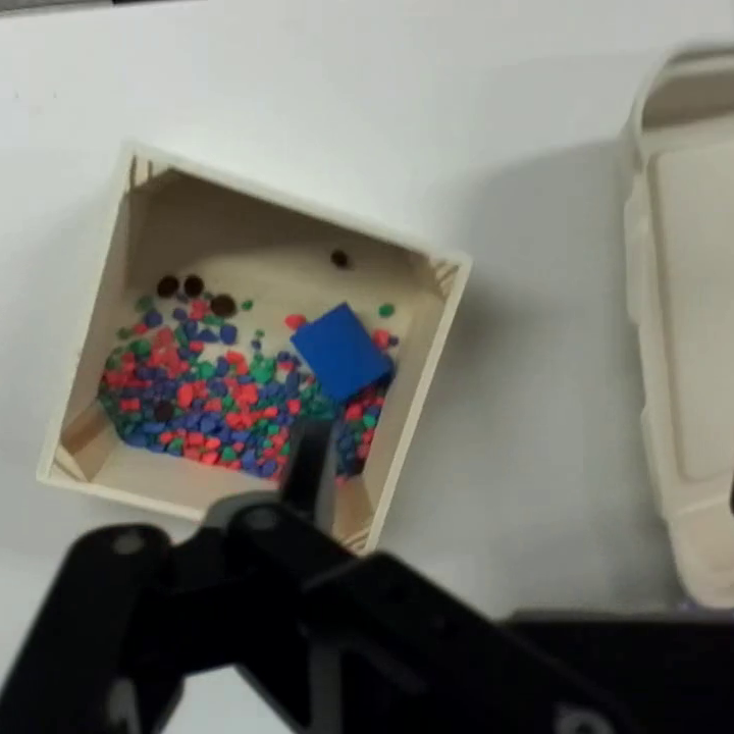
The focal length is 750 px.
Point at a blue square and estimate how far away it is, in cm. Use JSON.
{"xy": [349, 365], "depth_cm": 32.8}
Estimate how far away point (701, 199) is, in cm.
34.8
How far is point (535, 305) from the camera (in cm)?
35.7
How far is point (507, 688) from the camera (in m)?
0.073
